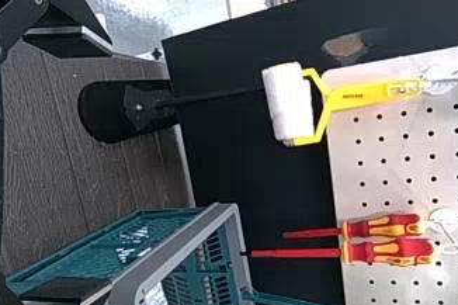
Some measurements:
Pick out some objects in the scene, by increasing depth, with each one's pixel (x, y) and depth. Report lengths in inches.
- red yellow screwdriver: [399, 252], 13.0 in
- red yellow screwdriver: [392, 225], 14.8 in

